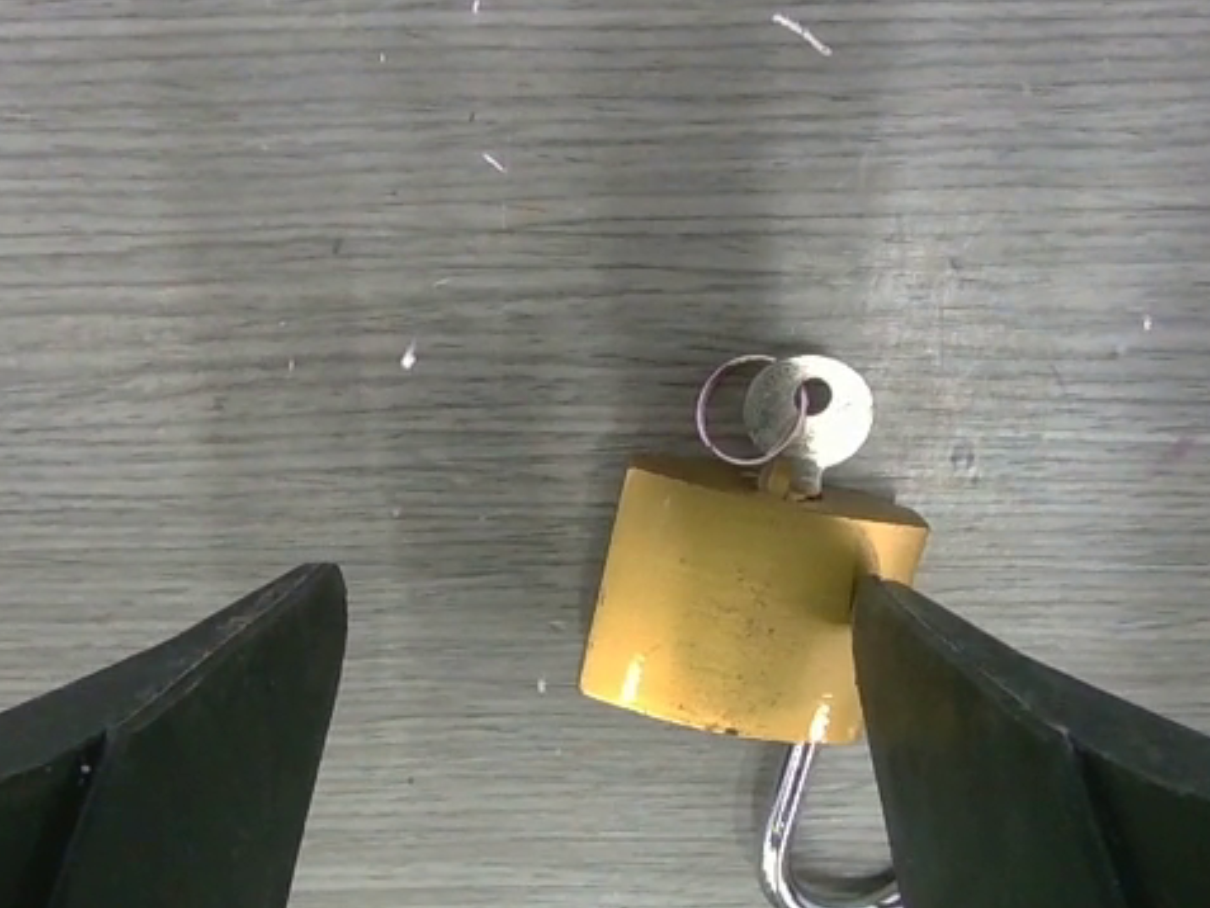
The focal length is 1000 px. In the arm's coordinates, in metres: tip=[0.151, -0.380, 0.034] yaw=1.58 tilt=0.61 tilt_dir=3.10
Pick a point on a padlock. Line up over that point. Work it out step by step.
Padlock: pixel (741, 604)
Going straight down, the gripper lands at: (593, 573)
Offset right in the picture ≈ 0.022 m
Offset up in the picture ≈ -0.001 m
Picture right, in the arm's axes = (cos(yaw), sin(yaw)) = (cos(1.58), sin(1.58)) = (-0.009, 1.000)
Picture up, in the arm's axes = (-sin(yaw), cos(yaw)) = (-1.000, -0.009)
Move = offset right × picture right + offset up × picture up = 0.022 × (-0.009, 1.000) + (-0.001) × (-1.000, -0.009) = (0.001, 0.022) m
New position = tip + move = (0.151, -0.380) + (0.001, 0.022) = (0.152, -0.358) m
Length of the move = √(0.001² + 0.022²) = 0.022 m
Lined up before the move (within 0.02 m)? 0.022 ≥ 0.02, so no
